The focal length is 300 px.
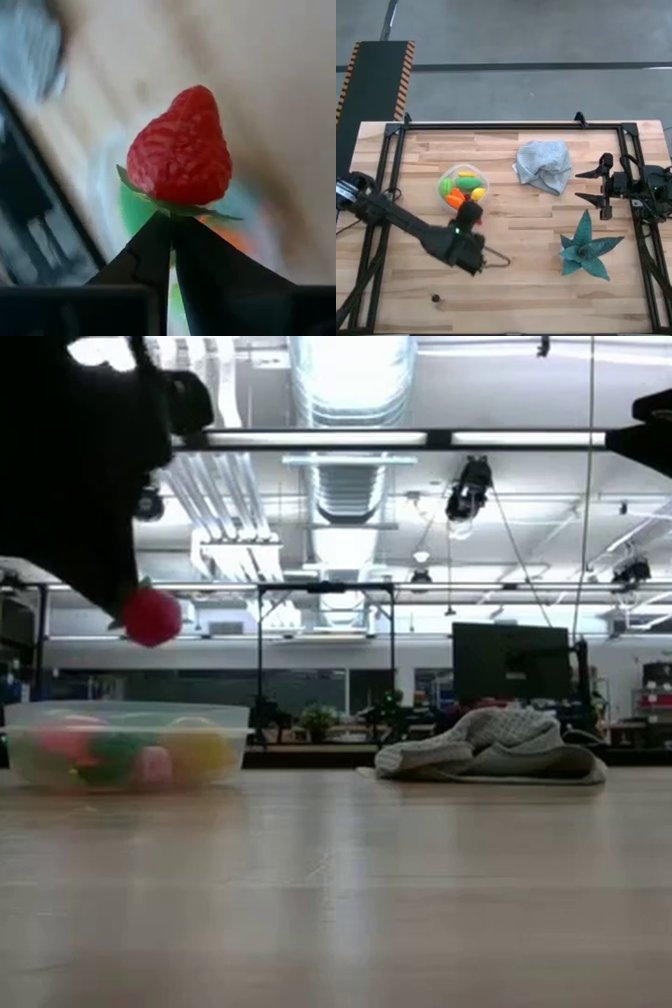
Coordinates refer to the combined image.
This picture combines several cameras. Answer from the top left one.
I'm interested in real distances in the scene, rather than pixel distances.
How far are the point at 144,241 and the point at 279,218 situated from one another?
0.172 meters

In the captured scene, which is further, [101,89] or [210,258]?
[101,89]

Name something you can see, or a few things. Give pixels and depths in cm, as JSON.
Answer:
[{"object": "small red toy strawberry", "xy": [180, 148], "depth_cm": 9.2}]

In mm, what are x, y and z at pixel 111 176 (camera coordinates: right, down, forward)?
(-70, 11, 365)

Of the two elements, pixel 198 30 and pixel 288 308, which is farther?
pixel 198 30

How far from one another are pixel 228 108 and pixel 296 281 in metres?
0.142

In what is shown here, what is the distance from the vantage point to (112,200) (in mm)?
388

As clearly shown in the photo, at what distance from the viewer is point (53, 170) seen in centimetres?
48.5

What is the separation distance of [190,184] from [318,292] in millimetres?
56

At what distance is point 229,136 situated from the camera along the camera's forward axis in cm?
22.6

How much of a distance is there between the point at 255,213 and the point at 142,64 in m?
0.151

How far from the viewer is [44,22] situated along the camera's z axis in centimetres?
30.7

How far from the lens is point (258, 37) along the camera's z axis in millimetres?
184

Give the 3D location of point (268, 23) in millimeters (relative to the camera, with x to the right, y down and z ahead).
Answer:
(57, -82, 177)

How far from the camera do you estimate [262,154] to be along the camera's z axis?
214 millimetres

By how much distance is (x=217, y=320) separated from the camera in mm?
61

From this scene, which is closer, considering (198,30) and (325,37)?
(325,37)

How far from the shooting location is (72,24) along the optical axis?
30.0 centimetres
